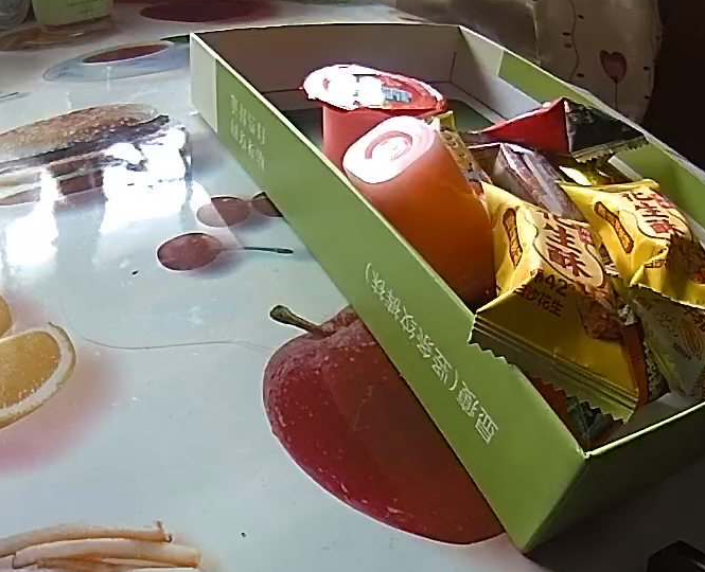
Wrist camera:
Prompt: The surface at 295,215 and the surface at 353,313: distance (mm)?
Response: 43 millimeters.

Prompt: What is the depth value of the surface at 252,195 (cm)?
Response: 23.3 centimeters.

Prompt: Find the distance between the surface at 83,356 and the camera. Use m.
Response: 0.162 meters.

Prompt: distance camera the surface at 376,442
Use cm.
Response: 15.3 centimeters.

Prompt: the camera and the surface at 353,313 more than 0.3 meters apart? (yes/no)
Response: No.

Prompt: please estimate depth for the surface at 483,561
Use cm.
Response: 13.1 centimeters.

